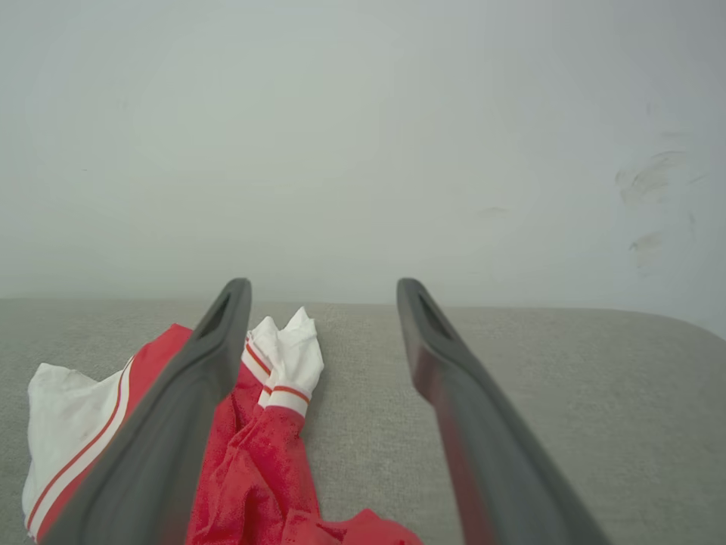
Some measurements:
The picture puts the spot at pixel <221, 262> at a depth of 59.9 centimetres.
The range from the camera to the garment seen at <262, 453> is 21.4 centimetres.
Of the spot at pixel <304, 502> and the spot at pixel <612, 42>, nearest the camera position is the spot at pixel <304, 502>.
